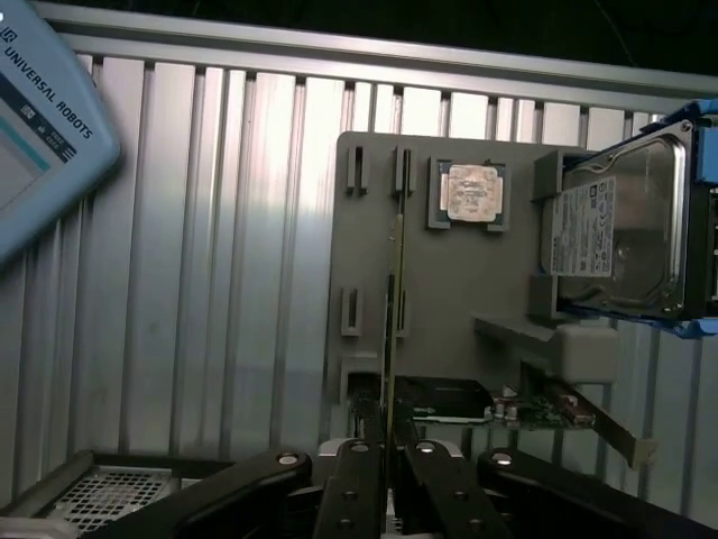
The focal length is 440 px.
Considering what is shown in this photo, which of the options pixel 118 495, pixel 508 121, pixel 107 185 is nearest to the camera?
pixel 118 495

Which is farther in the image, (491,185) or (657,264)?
(491,185)

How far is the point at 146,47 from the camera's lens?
1.139ft

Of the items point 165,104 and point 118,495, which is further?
point 165,104

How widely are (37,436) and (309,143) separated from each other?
31.3cm

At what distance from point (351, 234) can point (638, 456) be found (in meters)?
0.236

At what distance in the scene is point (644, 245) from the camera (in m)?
0.238

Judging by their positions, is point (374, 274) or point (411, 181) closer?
point (411, 181)

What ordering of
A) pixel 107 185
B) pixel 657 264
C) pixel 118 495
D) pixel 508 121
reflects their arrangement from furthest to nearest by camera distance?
1. pixel 508 121
2. pixel 107 185
3. pixel 118 495
4. pixel 657 264

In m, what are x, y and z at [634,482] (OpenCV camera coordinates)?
(0.239, 0.179, 0.378)

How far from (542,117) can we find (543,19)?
1.102 m

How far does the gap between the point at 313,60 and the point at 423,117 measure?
0.330 feet

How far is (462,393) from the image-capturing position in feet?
0.995

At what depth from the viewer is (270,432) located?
13.87 inches

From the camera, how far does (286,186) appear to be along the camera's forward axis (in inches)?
13.93

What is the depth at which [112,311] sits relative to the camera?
34.4 centimetres

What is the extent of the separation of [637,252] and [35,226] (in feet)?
1.297

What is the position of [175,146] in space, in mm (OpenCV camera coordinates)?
(-144, -102, 348)

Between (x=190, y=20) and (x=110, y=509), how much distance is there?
362mm

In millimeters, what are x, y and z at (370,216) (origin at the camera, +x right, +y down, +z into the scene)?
(10, -47, 351)

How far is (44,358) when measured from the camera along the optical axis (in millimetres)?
340

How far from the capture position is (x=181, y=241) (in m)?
0.348

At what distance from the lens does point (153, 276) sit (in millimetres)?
347
